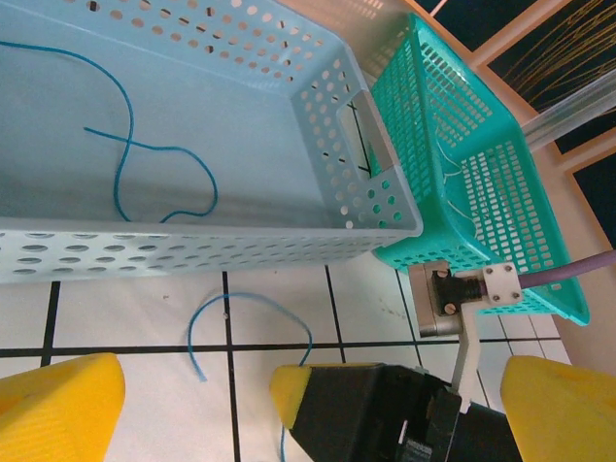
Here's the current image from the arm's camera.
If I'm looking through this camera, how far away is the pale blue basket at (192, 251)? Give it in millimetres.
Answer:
202
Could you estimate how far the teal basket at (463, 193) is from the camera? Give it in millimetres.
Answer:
577
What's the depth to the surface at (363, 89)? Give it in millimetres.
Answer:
343
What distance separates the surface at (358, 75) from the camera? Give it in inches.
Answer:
13.8
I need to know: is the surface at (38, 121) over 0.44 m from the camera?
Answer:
no
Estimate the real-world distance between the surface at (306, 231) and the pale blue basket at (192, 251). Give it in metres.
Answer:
0.063
